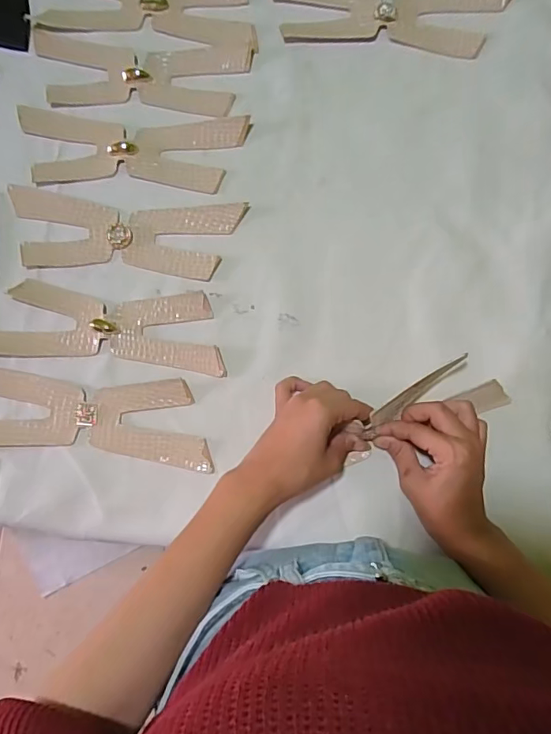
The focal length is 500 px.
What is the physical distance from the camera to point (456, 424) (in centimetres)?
40.3

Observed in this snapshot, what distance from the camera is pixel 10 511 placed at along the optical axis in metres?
0.465

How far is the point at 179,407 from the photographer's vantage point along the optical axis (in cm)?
46.5

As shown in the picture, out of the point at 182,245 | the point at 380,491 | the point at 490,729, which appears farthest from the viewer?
the point at 182,245

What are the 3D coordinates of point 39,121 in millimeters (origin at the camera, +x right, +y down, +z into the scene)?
(-243, -253, 513)

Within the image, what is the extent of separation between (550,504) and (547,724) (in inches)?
11.86

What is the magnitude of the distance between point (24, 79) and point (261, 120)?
254mm

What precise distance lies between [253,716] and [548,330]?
408 mm

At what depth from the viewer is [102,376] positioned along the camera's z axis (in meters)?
0.477

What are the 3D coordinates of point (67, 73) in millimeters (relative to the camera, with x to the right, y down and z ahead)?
(-215, -304, 516)

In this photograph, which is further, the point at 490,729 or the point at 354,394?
the point at 354,394

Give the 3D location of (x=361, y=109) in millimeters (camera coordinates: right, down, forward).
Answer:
(84, -252, 488)

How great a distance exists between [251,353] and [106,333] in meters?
0.142

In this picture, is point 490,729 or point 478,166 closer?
point 490,729

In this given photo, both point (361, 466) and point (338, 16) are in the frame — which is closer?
point (361, 466)

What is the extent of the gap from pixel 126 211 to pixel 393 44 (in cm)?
31.1

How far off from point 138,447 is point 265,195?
269mm

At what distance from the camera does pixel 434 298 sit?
460 mm

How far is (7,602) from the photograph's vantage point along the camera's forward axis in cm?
117.0

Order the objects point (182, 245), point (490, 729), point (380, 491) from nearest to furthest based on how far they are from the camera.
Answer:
1. point (490, 729)
2. point (380, 491)
3. point (182, 245)

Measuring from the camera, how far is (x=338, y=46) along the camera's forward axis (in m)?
0.499

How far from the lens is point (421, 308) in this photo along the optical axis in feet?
1.509

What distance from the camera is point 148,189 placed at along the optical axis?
49.3cm
